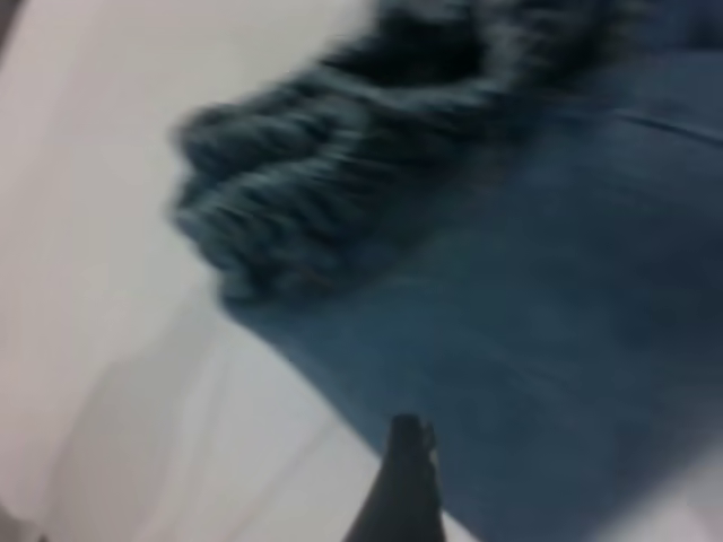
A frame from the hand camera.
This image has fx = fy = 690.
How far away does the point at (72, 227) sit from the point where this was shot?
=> 569 millimeters
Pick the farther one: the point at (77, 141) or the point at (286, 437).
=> the point at (77, 141)
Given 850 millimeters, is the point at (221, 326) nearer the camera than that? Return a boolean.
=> true
